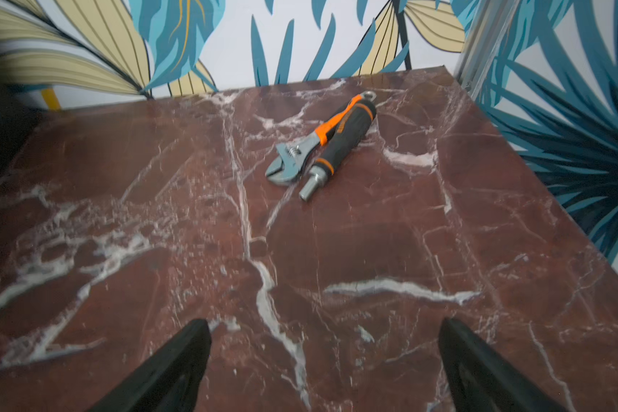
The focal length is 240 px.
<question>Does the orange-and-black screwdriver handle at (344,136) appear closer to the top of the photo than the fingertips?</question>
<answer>yep</answer>
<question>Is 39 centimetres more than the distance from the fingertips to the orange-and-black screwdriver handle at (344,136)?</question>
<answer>yep</answer>
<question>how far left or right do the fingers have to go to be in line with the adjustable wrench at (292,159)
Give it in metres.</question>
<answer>0.039 metres left</answer>
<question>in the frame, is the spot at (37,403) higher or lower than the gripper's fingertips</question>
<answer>lower</answer>
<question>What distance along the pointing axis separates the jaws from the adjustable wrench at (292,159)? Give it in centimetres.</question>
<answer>21.0 centimetres</answer>
